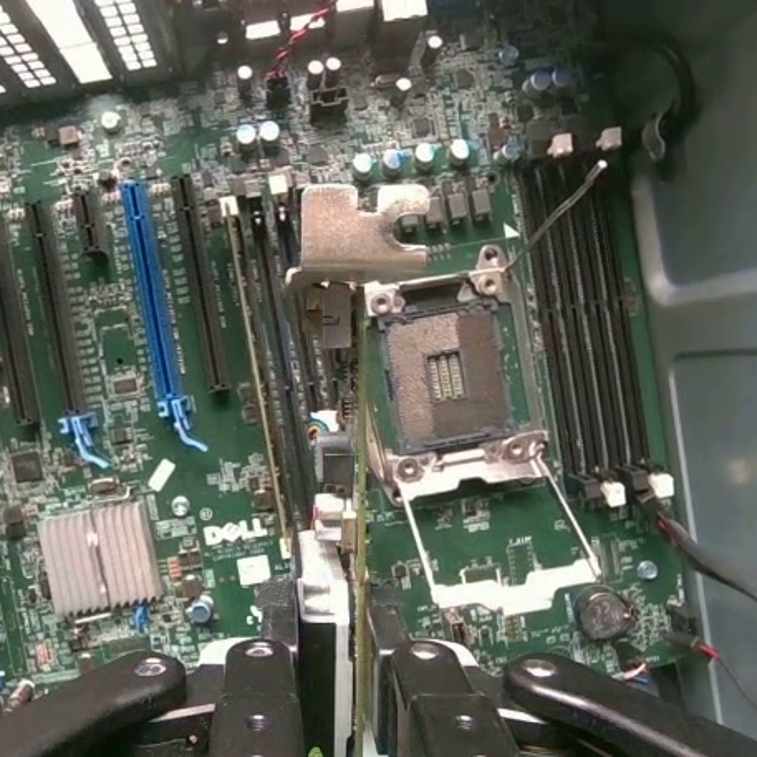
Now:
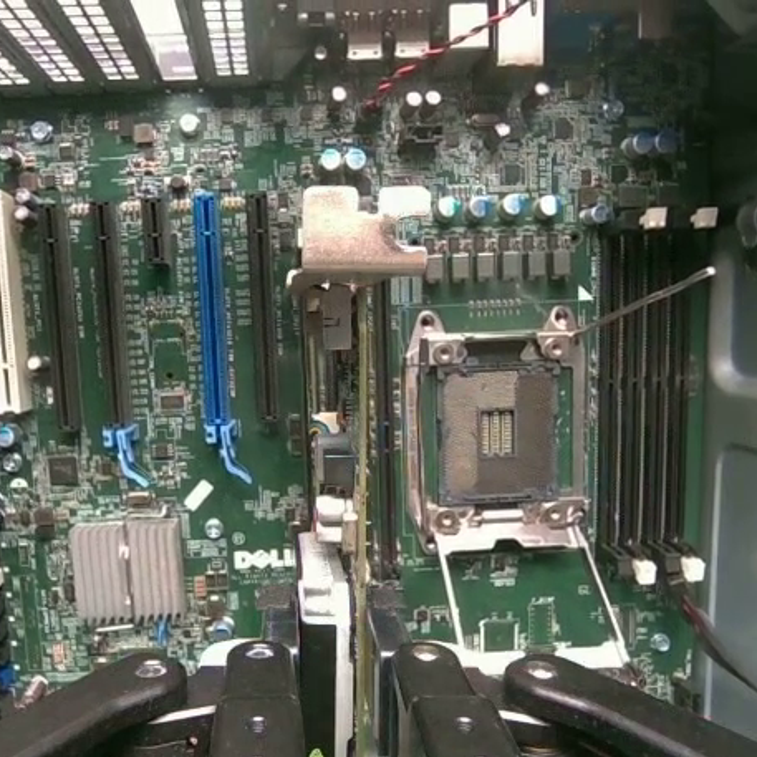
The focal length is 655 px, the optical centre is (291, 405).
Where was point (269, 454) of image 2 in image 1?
[225, 425]
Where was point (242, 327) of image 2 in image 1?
[183, 305]
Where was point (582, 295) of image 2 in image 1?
[508, 232]
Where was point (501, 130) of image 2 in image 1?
[402, 84]
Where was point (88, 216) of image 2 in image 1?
[25, 218]
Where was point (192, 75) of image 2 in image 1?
[107, 75]
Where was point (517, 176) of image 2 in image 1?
[427, 128]
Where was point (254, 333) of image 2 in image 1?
[194, 309]
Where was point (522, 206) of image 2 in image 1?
[435, 154]
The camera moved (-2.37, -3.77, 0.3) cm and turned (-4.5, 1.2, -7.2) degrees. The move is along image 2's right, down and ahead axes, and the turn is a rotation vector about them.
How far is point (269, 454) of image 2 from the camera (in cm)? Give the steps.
In image 1: (225, 425)
Lens distortion: small
Corrected for the turn = (225, 425) rotated by (4.5, -1.2, 7.2) degrees = (212, 364)
Shift in y = 364 − 454 = -90 px
Pixels from centre = 364 − 405 = -41 px
Depth = (focal length × move down − pixels from centre × move ahead) / shift = (655 × (-3.77) − (-41) × 0.3) / (-90) = (-2469.35 − (-12.3)) / (-90) = -2457.05 / (-90) = 27.3 cm
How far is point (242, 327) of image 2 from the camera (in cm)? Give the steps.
In image 1: (183, 305)
Lens distortion: small
Corrected for the turn = (183, 305) rotated by (4.5, -1.2, 7.2) degrees = (184, 237)
Shift in y = 237 − 327 = -90 px
Pixels from centre = 237 − 405 = -168 px
Depth = (focal length × move down − pixels from centre × move ahead) / shift = (655 × (-3.77) − (-168) × 0.3) / (-90) = (-2469.35 − (-50.4)) / (-90) = -2418.95 / (-90) = 26.9 cm
